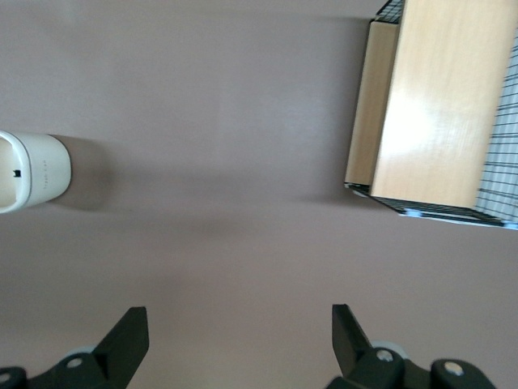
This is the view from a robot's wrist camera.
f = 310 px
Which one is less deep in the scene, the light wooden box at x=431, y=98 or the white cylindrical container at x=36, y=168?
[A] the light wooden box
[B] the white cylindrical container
[A] the light wooden box
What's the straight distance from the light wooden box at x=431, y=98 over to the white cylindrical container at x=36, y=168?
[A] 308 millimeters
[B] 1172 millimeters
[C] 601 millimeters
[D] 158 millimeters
[C] 601 millimeters
